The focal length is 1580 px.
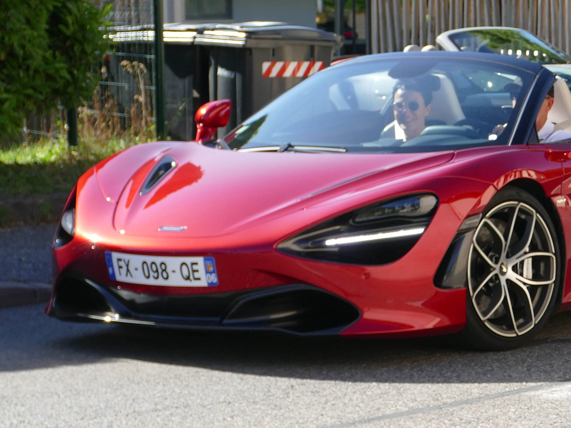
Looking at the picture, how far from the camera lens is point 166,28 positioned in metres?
17.3

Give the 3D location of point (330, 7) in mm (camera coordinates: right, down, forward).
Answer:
(1081, -4930, 37754)

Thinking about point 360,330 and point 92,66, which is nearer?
point 360,330

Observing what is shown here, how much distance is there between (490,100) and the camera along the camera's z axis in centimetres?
716

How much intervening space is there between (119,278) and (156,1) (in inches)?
317

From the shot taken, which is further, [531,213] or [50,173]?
[50,173]

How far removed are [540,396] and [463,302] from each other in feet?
2.25

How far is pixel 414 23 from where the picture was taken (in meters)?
20.5

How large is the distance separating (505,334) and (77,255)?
5.98 ft

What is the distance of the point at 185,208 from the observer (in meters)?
6.54

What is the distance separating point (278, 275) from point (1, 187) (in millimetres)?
5521

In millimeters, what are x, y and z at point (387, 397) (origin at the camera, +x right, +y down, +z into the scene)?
(377, 680, 5827)

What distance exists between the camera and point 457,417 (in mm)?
5480

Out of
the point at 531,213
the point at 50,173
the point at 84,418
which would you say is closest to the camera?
the point at 84,418

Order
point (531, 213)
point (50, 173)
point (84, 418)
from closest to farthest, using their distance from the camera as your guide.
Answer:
point (84, 418)
point (531, 213)
point (50, 173)

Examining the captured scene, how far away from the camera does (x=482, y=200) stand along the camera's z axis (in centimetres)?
641

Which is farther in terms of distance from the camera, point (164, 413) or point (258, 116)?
point (258, 116)

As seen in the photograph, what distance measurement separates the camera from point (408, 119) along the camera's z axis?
713cm

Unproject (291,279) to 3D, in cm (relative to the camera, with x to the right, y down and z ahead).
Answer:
(2, 25, 614)

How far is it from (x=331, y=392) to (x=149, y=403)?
685mm

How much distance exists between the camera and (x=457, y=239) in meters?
6.32

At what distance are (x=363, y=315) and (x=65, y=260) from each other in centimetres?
138

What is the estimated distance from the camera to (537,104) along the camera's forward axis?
23.3 ft
